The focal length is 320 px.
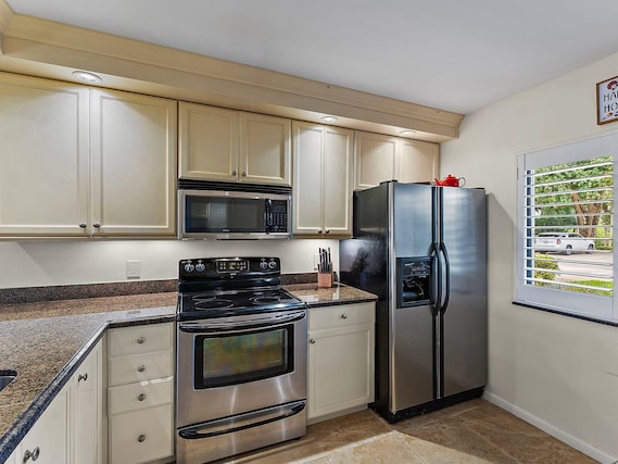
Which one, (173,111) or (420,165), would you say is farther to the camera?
(420,165)

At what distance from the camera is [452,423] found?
2339 mm

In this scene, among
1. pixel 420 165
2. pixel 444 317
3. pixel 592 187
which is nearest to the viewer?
pixel 592 187

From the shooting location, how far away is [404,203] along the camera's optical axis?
2319 millimetres

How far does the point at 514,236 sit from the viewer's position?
2473 millimetres

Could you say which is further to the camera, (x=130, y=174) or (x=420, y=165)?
(x=420, y=165)

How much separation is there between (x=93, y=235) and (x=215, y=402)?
1.28m

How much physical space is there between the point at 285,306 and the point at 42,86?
1.94 m

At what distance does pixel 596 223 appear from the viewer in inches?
78.2

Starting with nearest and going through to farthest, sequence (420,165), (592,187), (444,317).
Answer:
(592,187), (444,317), (420,165)

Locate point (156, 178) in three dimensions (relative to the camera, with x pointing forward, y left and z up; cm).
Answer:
(215, 101, 35)

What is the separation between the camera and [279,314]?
207 centimetres

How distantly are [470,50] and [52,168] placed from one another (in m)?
2.59

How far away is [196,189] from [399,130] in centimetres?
177

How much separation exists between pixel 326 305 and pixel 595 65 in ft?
7.65

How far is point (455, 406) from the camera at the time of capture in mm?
2562

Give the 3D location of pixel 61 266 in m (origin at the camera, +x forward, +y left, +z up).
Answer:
(2.19, 1.67, -0.24)

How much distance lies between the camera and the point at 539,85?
231cm

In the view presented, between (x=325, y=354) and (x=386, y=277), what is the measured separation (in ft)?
2.32

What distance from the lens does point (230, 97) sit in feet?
7.04

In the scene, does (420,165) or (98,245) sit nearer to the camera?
(98,245)

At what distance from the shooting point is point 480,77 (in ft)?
7.33

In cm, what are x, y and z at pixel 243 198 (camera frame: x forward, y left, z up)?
(234, 47, 25)
